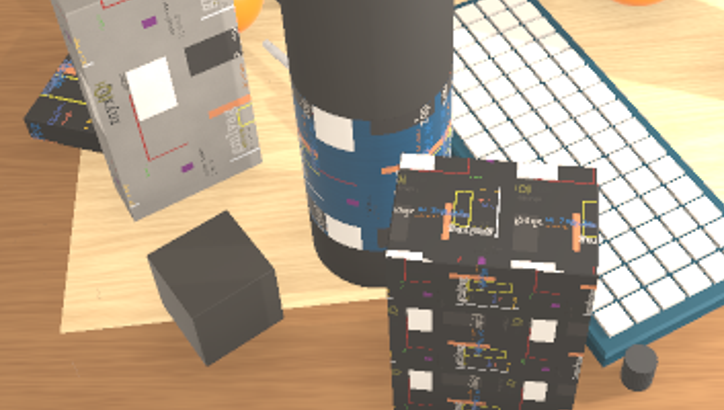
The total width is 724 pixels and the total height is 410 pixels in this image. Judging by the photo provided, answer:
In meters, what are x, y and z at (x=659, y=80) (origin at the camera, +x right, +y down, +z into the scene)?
(0.214, -0.089, 0.775)

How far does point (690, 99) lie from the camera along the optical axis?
0.76m

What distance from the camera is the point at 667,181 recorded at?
70.1 centimetres

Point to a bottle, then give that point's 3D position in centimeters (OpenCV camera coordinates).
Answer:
(364, 31), at (0.1, -8.1, 50.8)

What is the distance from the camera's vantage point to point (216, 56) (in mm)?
653

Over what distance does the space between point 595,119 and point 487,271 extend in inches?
10.36

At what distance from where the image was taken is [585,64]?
769 mm

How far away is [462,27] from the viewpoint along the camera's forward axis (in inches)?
31.23

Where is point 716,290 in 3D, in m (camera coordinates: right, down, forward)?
(0.211, 0.051, 0.651)

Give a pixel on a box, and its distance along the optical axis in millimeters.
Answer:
(491, 288), 516 millimeters

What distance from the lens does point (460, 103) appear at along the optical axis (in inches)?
29.44

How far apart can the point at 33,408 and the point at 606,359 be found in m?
0.33

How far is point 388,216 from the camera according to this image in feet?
2.04

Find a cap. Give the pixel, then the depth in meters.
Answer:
(638, 367), 0.615 meters

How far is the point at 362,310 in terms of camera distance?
0.67 meters
